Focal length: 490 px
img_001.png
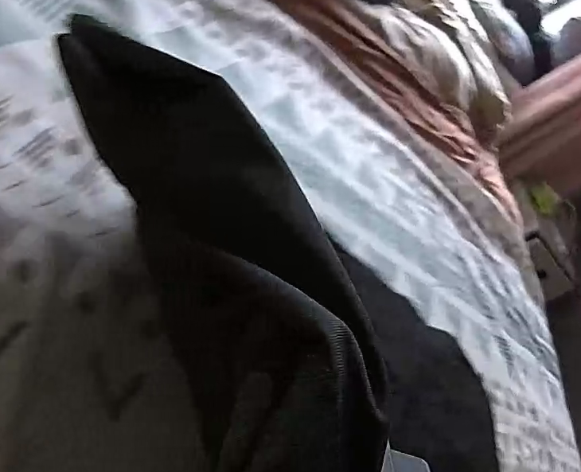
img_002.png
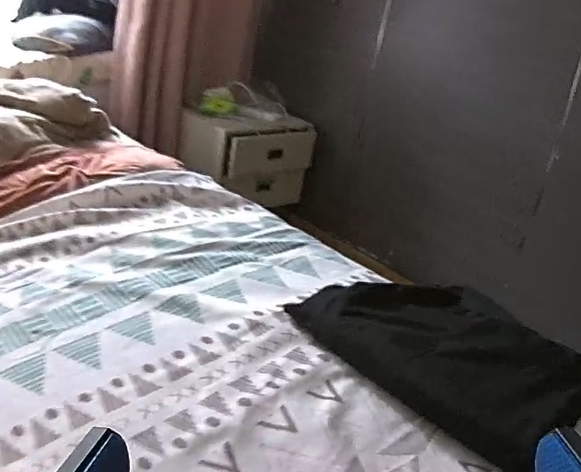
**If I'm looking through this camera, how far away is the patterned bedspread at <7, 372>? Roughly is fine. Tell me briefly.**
Its depth is about 512 mm.

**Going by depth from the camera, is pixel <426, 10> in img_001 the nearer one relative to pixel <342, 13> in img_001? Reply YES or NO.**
NO.

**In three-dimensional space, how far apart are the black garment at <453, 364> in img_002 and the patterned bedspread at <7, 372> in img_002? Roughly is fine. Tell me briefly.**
~561 mm

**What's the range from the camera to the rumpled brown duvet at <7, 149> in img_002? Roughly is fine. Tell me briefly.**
Estimated at 997 mm.

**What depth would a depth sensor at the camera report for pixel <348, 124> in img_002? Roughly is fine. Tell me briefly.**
That's 1819 mm.

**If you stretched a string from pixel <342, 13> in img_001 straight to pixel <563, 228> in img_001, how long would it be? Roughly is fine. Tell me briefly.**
I'd say 1422 mm.

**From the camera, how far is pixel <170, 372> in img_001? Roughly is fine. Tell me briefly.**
The camera is 302 mm from pixel <170, 372> in img_001.

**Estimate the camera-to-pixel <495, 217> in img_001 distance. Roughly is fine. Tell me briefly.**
Approximately 1041 mm.

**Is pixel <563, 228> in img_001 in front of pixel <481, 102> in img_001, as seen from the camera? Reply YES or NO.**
NO.

